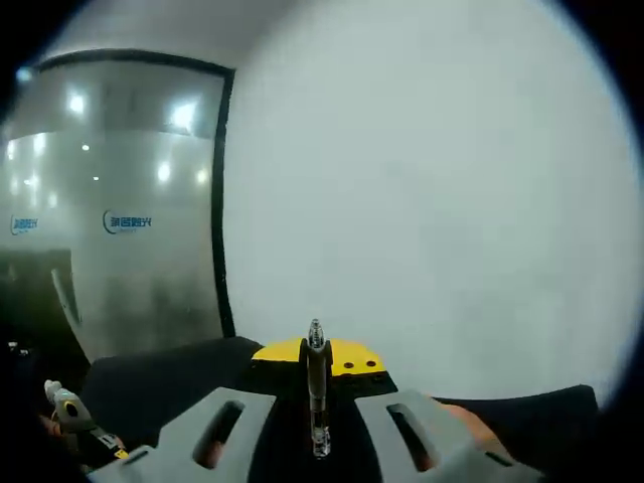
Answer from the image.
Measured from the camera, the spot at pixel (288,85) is 59.2 centimeters away.
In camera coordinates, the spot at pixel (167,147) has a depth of 74.8 centimeters.
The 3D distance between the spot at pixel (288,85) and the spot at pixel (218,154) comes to 53.8 centimeters.
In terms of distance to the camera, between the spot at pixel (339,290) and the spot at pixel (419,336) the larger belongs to the spot at pixel (339,290).
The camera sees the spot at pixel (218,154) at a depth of 93.6 centimeters.
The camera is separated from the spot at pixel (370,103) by 39.4 centimeters.
